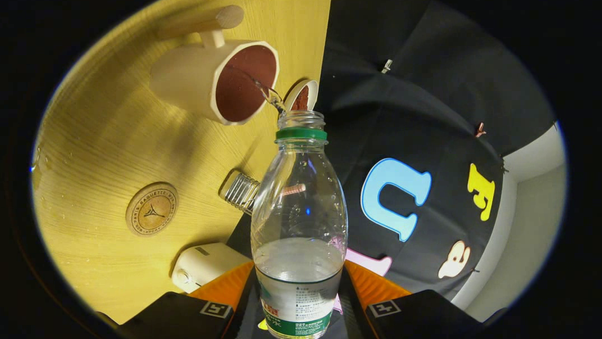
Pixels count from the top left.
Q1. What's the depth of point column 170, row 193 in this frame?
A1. About 0.203m.

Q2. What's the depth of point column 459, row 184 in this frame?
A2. About 0.659m.

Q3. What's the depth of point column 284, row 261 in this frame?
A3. About 0.091m.

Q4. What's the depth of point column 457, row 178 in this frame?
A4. About 0.668m.

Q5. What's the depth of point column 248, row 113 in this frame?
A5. About 0.132m.

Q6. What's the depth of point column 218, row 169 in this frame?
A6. About 0.300m.

